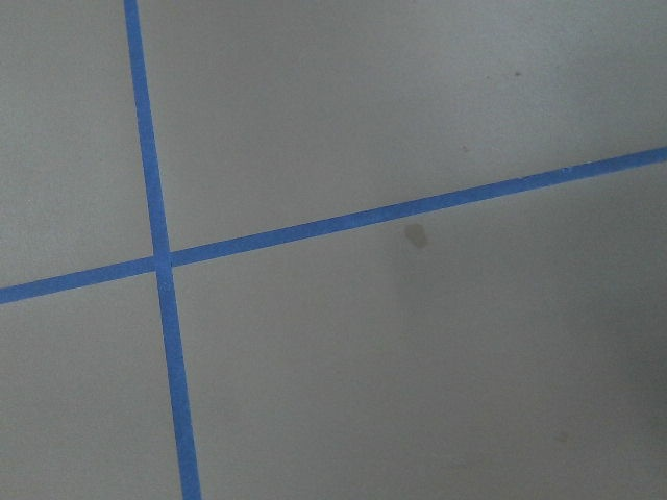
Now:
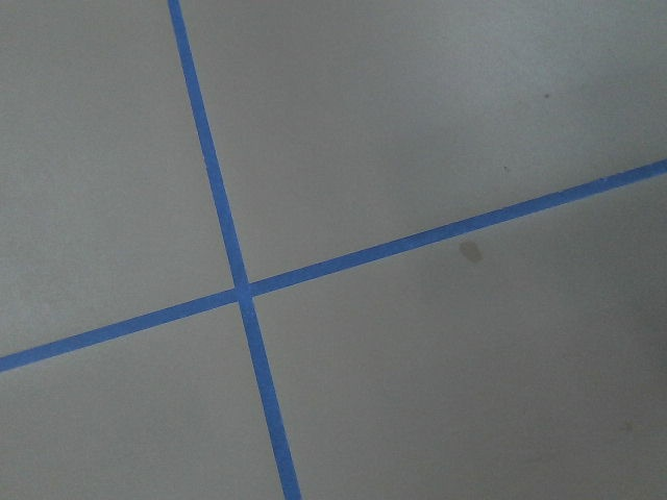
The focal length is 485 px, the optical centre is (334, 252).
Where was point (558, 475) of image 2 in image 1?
[483, 485]
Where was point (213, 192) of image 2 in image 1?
[140, 148]
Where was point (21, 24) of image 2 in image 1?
out of view
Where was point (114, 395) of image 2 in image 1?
[6, 363]
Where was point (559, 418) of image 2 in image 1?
[491, 423]
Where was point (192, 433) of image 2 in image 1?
[88, 412]
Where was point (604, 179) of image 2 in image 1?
[569, 169]
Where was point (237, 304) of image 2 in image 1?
[153, 274]
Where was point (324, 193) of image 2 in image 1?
[264, 159]
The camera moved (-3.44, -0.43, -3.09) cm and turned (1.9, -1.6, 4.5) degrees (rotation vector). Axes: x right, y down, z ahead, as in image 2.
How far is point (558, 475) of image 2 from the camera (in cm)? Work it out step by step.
Match in image 1: (483, 485)
Lens distortion: small
With the camera's turn undone = (483, 485) rotated by (-1.9, 1.6, -4.5) degrees = (520, 494)
Shift in x = 520 − 558 = -38 px
Pixels from centre = 520 − 334 = 186 px
Depth = (focal length × move right − pixels from centre × move ahead) ÷ shift = (485 × (-3.44) − 186 × (-3.09)) ÷ (-38) = (-1668.4 − (-574.74)) ÷ (-38) = -1093.66 ÷ (-38) = 28.8 cm
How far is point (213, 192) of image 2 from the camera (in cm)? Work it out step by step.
Match in image 1: (140, 148)
Lens distortion: small
With the camera's turn undone = (140, 148) rotated by (-1.9, 1.6, -4.5) degrees = (150, 180)
Shift in x = 150 − 213 = -63 px
Pixels from centre = 150 − 334 = -184 px
Depth = (focal length × move right − pixels from centre × move ahead) ÷ shift = (485 × (-3.44) − (-184) × (-3.09)) ÷ (-63) = (-1668.4 − 568.56) ÷ (-63) = -2236.96 ÷ (-63) = 35.5 cm
